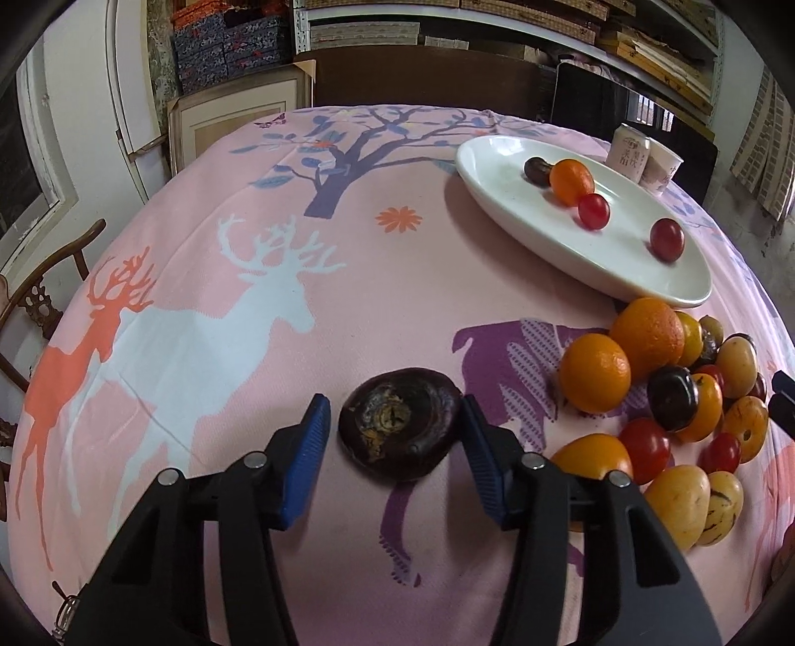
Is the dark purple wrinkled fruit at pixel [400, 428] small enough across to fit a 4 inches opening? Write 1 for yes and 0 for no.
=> 1
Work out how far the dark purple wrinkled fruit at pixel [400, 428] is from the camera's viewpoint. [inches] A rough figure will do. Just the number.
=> 4
